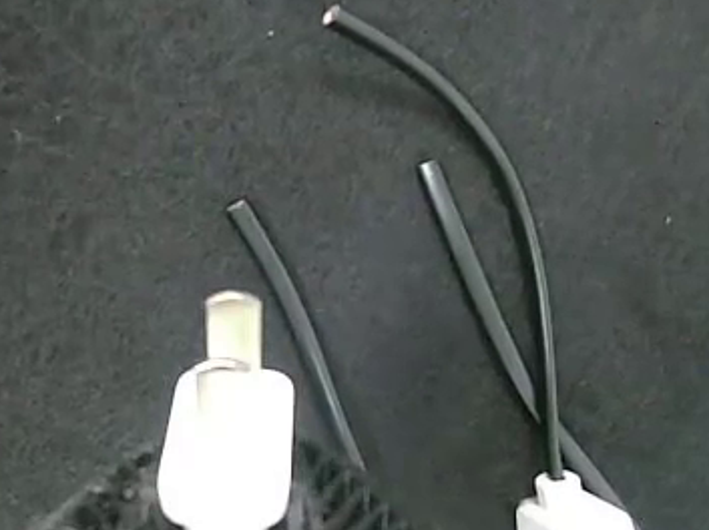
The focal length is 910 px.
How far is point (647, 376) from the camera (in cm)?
23.2
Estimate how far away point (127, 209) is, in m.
0.19
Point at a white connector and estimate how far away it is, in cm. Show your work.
Pixel: (229, 438)
Edges: (163, 455), (289, 480)
Size in the image = √((289 - 163)² + (480 - 455)²) = 128 px
True size ≈ 1.7 cm
Depth = focal length × true size / size in the image = 910 × 1.7 / 128 = 12.1 cm
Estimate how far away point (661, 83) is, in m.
0.22
